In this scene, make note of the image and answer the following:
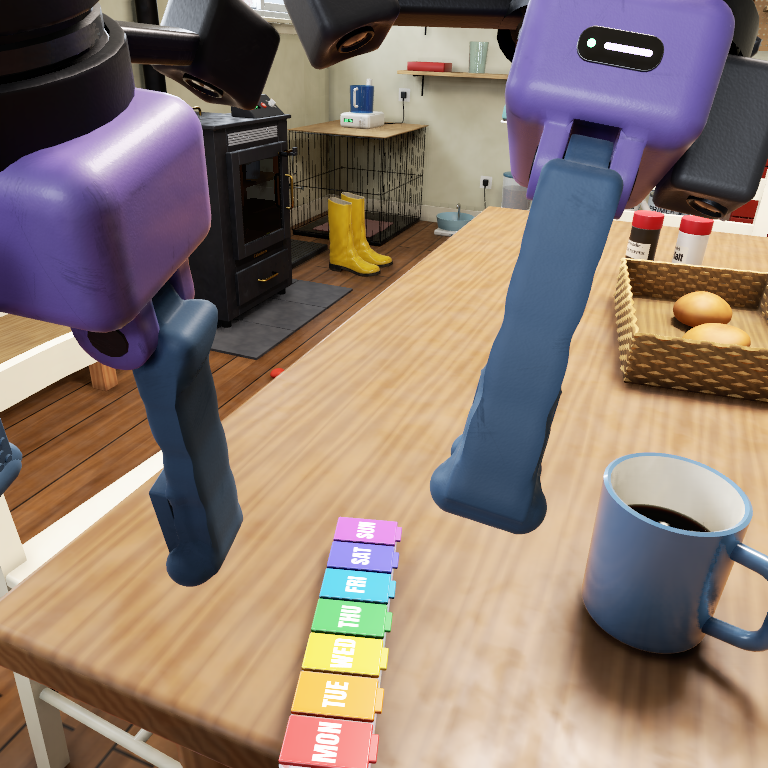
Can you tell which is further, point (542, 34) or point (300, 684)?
point (300, 684)

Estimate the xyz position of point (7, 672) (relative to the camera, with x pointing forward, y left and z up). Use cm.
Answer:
(124.3, 71.4, -54.7)

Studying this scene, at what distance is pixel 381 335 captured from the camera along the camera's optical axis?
2.701ft

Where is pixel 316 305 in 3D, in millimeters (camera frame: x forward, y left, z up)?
(3008, 310, 360)

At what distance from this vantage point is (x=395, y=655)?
0.391 meters

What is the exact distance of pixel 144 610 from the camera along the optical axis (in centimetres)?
41.6

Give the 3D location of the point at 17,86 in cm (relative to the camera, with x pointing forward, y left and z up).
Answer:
(10.3, 5.8, 4.7)

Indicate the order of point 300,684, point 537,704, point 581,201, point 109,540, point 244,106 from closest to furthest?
point 581,201
point 244,106
point 300,684
point 537,704
point 109,540

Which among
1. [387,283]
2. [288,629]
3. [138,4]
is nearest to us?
[288,629]

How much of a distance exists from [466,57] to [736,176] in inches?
172.58

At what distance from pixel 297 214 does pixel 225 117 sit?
1.458m

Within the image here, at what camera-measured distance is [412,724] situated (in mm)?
351

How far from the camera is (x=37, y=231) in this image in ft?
0.362

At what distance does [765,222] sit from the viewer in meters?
1.641

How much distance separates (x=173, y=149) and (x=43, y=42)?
27 mm

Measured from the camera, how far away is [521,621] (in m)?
0.417

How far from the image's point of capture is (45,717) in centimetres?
100.3

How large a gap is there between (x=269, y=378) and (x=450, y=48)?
280.8cm

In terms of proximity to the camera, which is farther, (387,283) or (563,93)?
(387,283)

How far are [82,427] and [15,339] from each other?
36.0 centimetres

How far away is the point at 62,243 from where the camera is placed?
11.1 cm

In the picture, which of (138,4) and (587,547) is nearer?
(587,547)

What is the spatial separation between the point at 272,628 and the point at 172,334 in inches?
12.21
